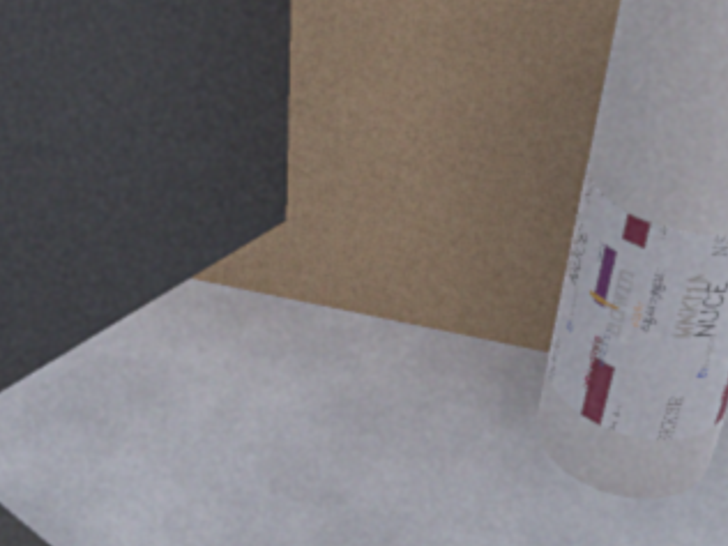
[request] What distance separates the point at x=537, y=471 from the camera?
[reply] 22.1 in
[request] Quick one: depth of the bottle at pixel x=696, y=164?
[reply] 17.5 in
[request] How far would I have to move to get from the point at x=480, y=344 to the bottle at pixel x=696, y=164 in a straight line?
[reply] 8.8 in
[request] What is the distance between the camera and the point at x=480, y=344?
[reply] 25.2 in
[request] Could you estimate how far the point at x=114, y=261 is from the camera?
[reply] 17.0 in
